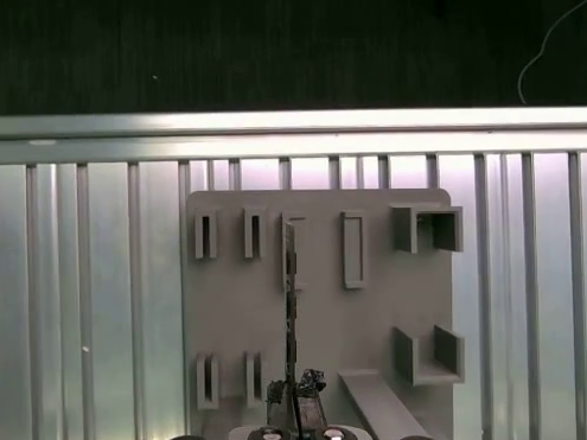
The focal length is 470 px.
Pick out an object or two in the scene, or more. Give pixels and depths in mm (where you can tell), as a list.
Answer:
- loose cable (582, 4)
- grey fixture plate (316, 317): 368 mm

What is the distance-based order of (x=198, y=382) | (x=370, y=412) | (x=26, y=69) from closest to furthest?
(x=370, y=412) < (x=198, y=382) < (x=26, y=69)

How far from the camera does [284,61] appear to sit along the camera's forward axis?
1.147 m

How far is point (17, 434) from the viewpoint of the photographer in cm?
35.2

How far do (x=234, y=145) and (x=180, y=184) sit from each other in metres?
0.052

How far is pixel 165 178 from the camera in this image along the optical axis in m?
0.359

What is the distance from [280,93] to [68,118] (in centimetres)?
84.4

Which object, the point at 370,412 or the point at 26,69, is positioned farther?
the point at 26,69

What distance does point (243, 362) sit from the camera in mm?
364

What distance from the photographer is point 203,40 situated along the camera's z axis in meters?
1.119

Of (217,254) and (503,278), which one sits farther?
(503,278)

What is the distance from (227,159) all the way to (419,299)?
0.186 m

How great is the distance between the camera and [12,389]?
13.79 inches

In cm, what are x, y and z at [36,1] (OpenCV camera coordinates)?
(-62.2, -52.9, 107.2)

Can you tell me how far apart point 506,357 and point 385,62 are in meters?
0.941

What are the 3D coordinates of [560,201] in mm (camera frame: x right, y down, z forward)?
(217, -16, 395)

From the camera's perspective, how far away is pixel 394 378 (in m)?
0.376

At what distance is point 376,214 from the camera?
0.372 meters
